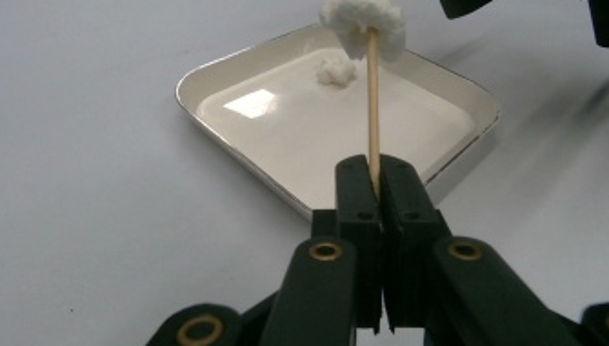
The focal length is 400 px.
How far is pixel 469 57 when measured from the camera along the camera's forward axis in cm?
30.7

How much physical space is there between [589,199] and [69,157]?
0.28 metres

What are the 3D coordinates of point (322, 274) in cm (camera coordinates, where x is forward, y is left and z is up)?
(6.6, -0.3, -1.7)

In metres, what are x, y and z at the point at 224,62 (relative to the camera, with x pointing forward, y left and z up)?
(0.250, 0.050, 0.069)

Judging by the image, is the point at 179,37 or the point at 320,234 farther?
the point at 179,37

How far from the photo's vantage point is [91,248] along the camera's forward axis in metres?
0.17

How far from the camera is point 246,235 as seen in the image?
179 millimetres

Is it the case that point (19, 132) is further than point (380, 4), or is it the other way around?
point (19, 132)

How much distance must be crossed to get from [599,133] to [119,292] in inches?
11.22

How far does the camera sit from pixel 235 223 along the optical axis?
18.4 cm

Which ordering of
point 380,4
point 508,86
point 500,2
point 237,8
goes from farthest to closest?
point 500,2, point 237,8, point 508,86, point 380,4

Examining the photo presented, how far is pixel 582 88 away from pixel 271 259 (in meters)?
0.27

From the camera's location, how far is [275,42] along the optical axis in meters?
0.27

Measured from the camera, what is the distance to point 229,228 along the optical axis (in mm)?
182

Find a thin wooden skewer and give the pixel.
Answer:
(373,102)

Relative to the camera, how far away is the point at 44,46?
28.9 cm

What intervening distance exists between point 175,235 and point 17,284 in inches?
2.35

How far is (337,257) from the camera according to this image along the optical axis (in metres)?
0.07
